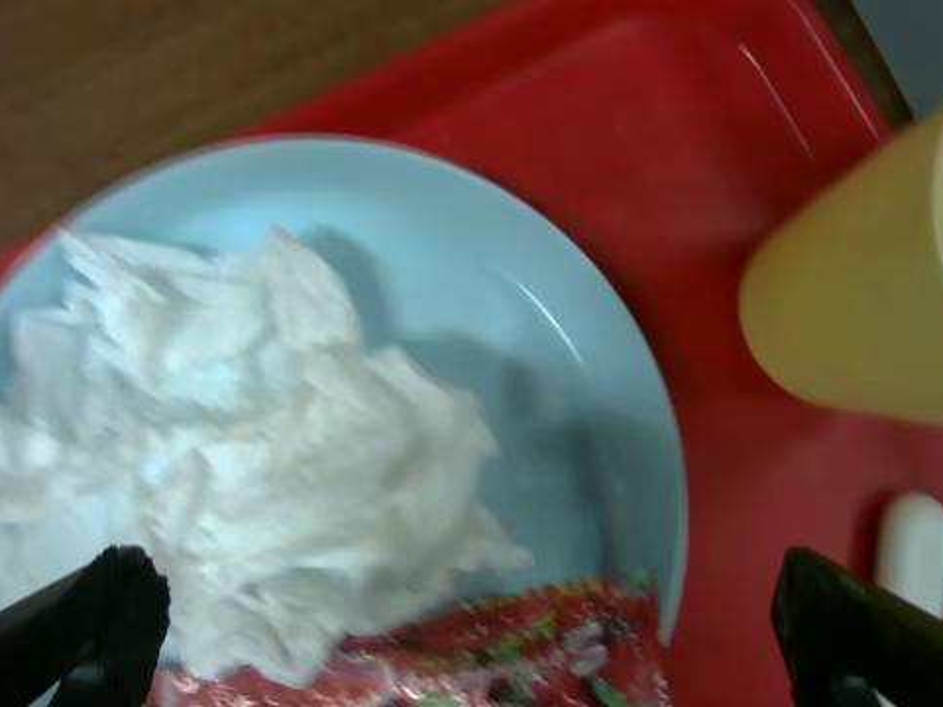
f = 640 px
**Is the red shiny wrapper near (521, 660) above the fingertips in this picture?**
No.

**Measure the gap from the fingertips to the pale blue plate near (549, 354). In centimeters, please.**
9.6 centimeters.

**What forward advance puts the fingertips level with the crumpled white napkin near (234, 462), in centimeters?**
5.6 centimeters.

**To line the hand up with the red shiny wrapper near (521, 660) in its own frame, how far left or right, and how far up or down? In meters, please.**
Right 0.012 meters / down 0.053 meters.

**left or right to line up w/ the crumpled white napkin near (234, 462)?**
Left.

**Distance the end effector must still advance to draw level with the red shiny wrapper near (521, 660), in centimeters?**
2.8 centimeters.

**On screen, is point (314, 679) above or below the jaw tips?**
Below.

